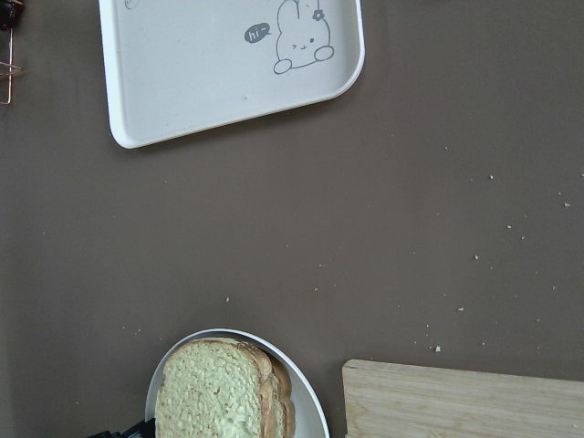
Quick one: depth of the spot at x=146, y=255, in cm?
=> The camera sees the spot at x=146, y=255 at a depth of 48.1 cm.
distance from the spot at x=350, y=99 to the spot at x=389, y=347, in cm?
=> The direct distance between the spot at x=350, y=99 and the spot at x=389, y=347 works out to 20.5 cm.
Which one is closer to the lens, the spot at x=304, y=410 or the spot at x=504, y=353, in this image?
=> Depth-wise, of the spot at x=304, y=410 and the spot at x=504, y=353, the nearer is the spot at x=504, y=353.
Tell which is farther away: the spot at x=93, y=170 or the spot at x=350, y=99.
=> Of the spot at x=93, y=170 and the spot at x=350, y=99, the more distant from the viewpoint is the spot at x=93, y=170.
How far away from the viewer does the spot at x=219, y=302 sit, in cm?
=> The camera sees the spot at x=219, y=302 at a depth of 43.0 cm.
Tell me the distance from the viewpoint to the spot at x=389, y=347. Report lengths in cm.
=> The camera sees the spot at x=389, y=347 at a depth of 34.2 cm.
Q: distance between the spot at x=304, y=410 and the spot at x=504, y=353, in cm?
=> Measured in 3D, the distance from the spot at x=304, y=410 to the spot at x=504, y=353 is 17.9 cm.
